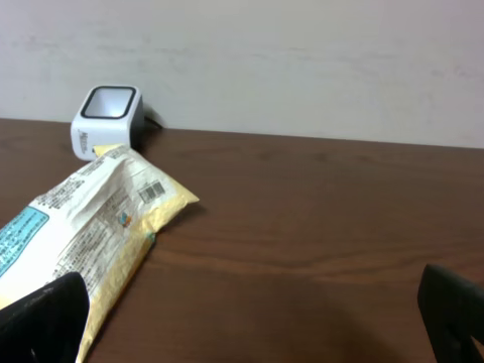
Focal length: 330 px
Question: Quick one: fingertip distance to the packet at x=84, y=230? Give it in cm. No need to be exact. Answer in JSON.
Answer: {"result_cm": 22}

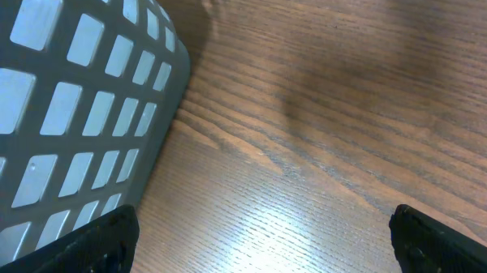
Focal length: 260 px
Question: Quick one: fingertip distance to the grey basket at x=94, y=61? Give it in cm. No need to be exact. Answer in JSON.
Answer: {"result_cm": 11}

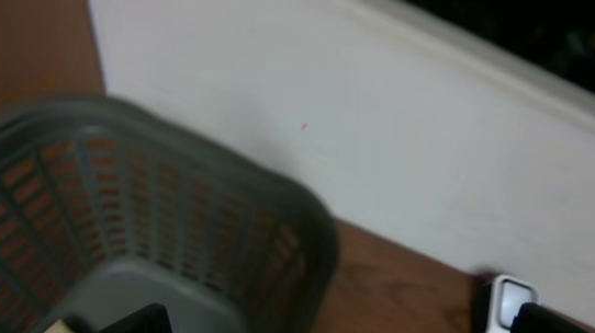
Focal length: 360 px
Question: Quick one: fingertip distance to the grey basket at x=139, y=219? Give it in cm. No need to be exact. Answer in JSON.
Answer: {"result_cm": 39}

